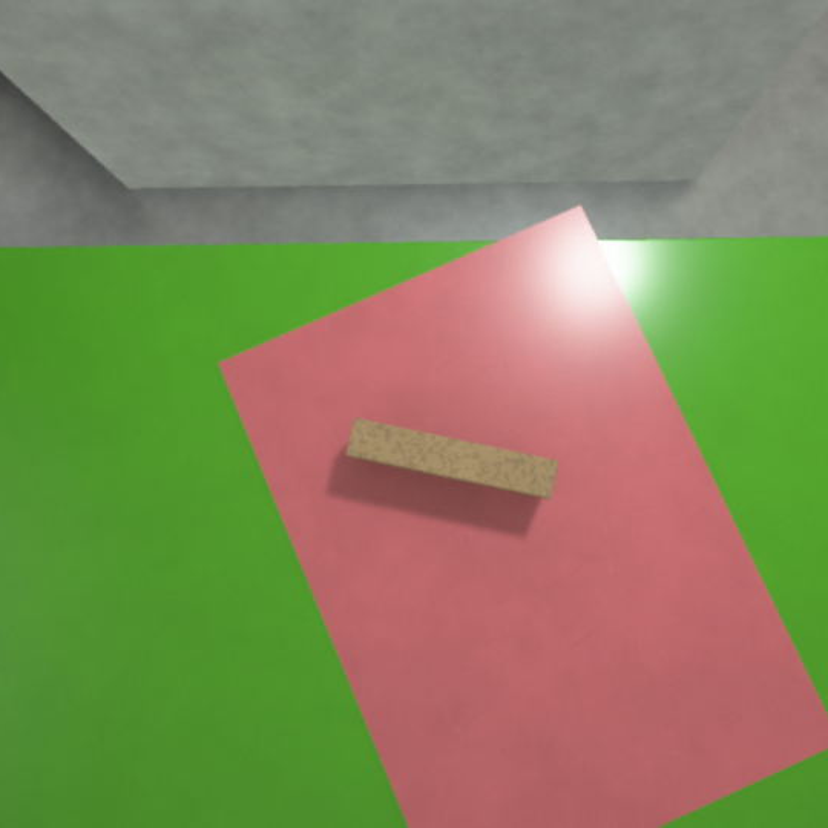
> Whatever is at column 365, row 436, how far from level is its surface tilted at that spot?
Approx. 0 degrees
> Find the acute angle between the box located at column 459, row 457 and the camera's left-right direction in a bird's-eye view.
Approx. 12 degrees
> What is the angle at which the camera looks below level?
Approx. 83 degrees
